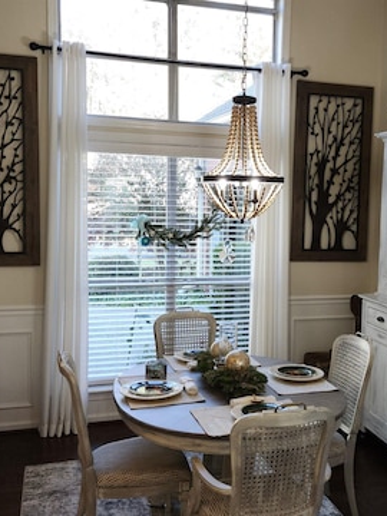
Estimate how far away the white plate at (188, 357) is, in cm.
361.7
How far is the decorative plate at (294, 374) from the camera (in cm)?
340.6
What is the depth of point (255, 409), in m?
2.840
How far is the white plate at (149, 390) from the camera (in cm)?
302.9
